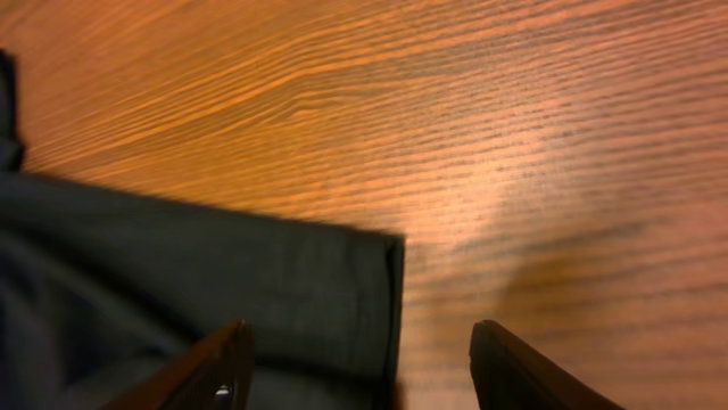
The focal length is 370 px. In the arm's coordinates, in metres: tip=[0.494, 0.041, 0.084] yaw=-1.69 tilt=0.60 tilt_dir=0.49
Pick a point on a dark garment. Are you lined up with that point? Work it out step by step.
Dark garment: at (134, 271)
Where the gripper would land if it went straight down: (428, 285)
Offset right in the image ~ -0.207 m
Offset up in the image ~ -0.006 m, ignoring height (the point only appears above the landing spot because of the viewpoint)
Image right, in the arm's axes = (cos(yaw), sin(yaw)) = (cos(-1.69), sin(-1.69)) = (-0.119, -0.993)
Image up, in the arm's axes = (-sin(yaw), cos(yaw)) = (0.993, -0.119)
Move = offset right * image right + offset up * image up = -0.207 * (-0.119, -0.993) + (-0.006) * (0.993, -0.119) = (0.019, 0.206) m
Goal = tip + move = (0.494, 0.041) + (0.019, 0.206) = (0.513, 0.247) m
Distance to move = sqrt(0.019**2 + 0.206**2) = 0.207 m
Lined up (within 0.02 m)? 0.207 >= 0.02, so no
